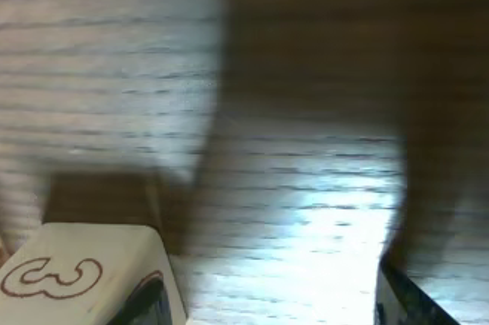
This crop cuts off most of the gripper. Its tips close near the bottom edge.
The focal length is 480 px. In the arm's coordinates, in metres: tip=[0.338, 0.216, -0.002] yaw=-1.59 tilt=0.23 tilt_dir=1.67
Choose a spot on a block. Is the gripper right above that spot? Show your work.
Block: at (58, 291)
Going straight down, the gripper lands at: (268, 285)
Gap right in the picture ≈ -0.035 m
Gap up in the picture ≈ 0.008 m
Picture right, in the arm's axes = (cos(yaw), sin(yaw)) = (cos(-1.59), sin(-1.59)) = (-0.019, -1.000)
Picture up, in the arm's axes = (-sin(yaw), cos(yaw)) = (1.000, -0.019)
Move = gap right × picture right + gap up × picture up = -0.035 × (-0.019, -1.000) + 0.008 × (1.000, -0.019) = (0.009, 0.035) m
Target = tip + move = (0.338, 0.216) + (0.009, 0.035) = (0.347, 0.251) m
Distance to move = √(0.009² + 0.035²) = 0.036 m
Lined up (within 0.02 m)? 0.036 ≥ 0.02, so no
